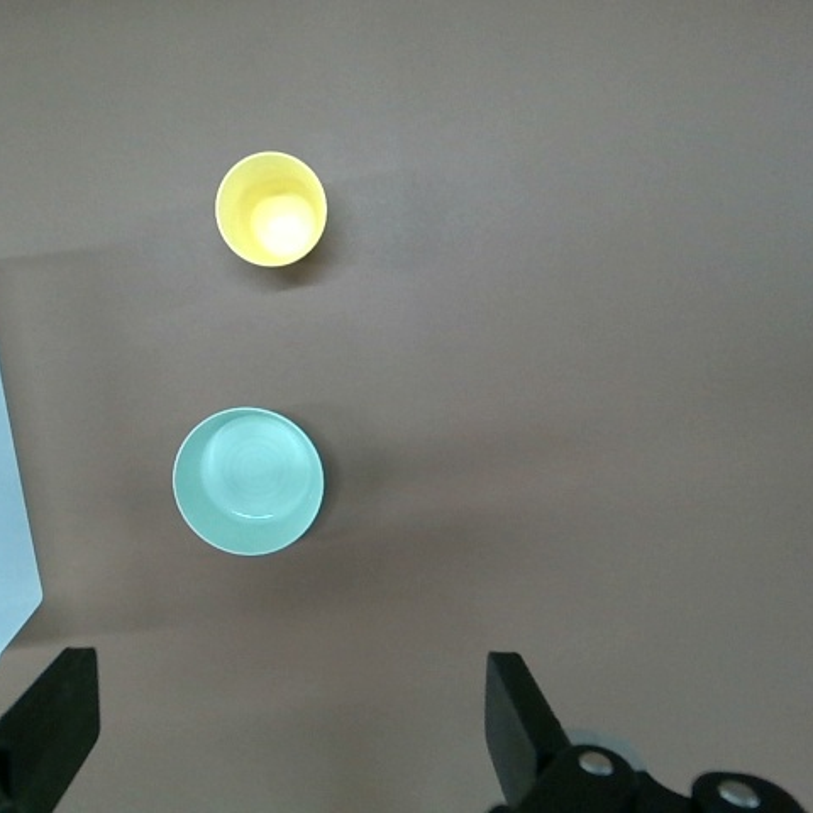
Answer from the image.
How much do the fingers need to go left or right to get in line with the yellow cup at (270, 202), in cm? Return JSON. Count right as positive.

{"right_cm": -4.3}

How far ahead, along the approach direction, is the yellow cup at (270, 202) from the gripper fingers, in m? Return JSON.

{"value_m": 0.372}

